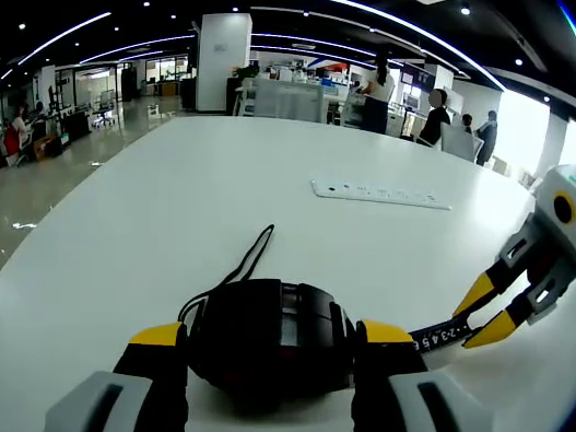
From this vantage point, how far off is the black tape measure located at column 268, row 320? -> 8.6 cm.
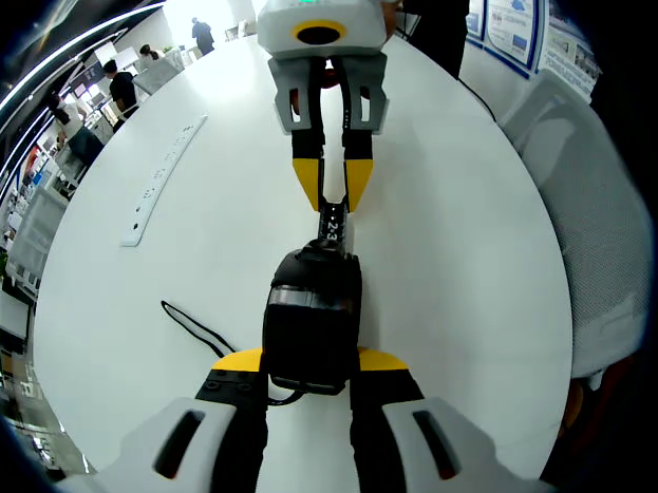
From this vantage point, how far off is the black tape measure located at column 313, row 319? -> 8.7 cm.
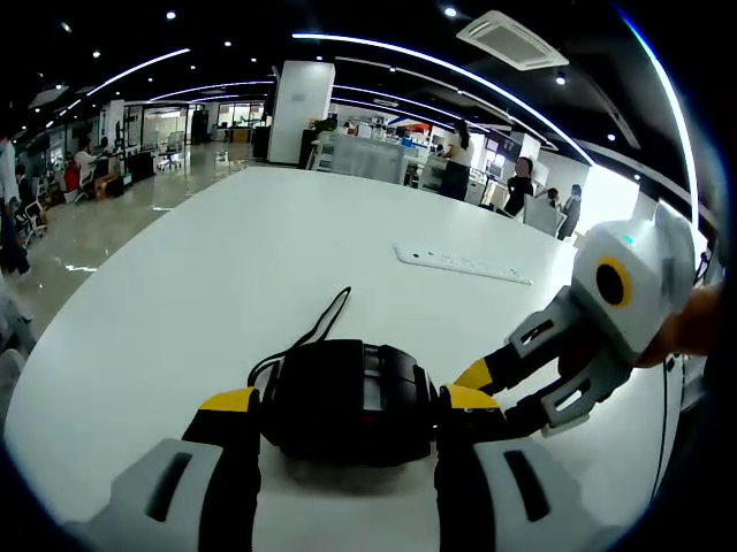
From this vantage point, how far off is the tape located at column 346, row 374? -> 8.8 cm.
